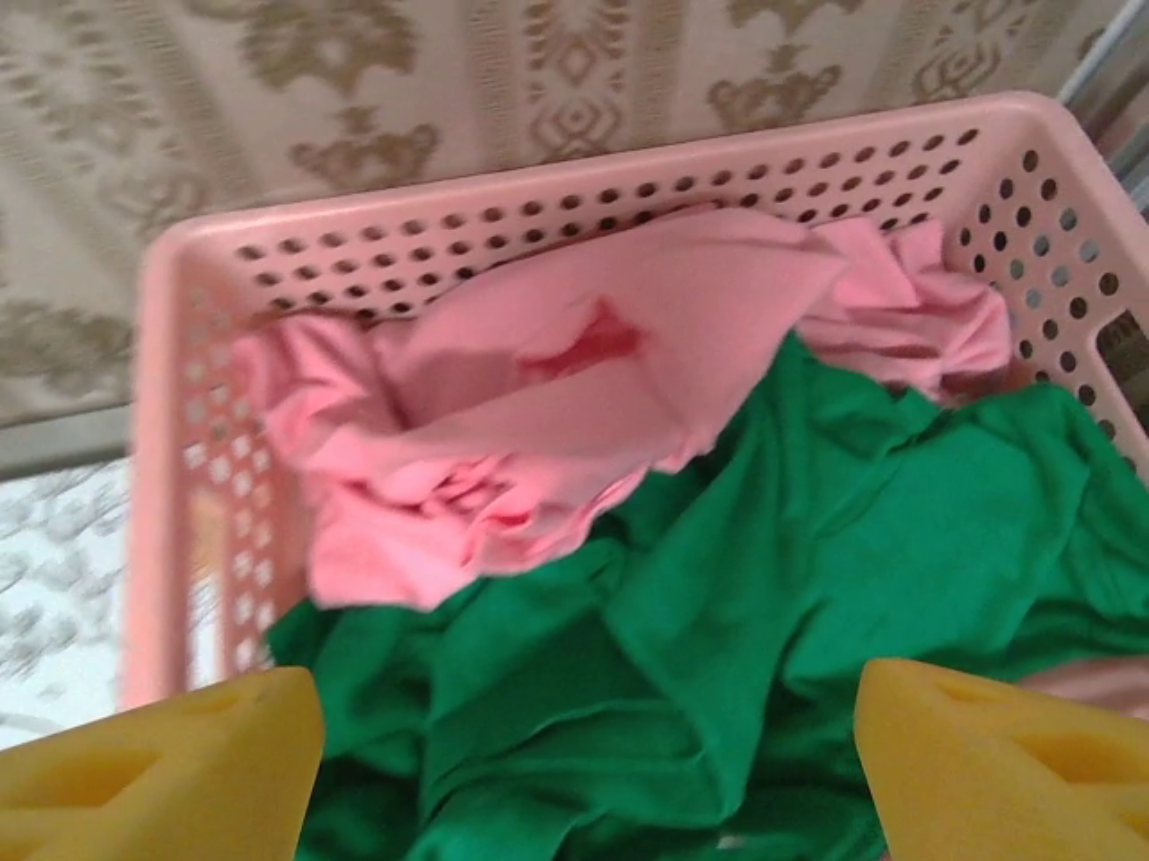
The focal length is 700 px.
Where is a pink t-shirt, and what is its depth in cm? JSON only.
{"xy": [539, 413], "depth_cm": 21.5}
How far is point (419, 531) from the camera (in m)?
0.226
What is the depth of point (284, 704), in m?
0.084
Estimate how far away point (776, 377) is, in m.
0.234
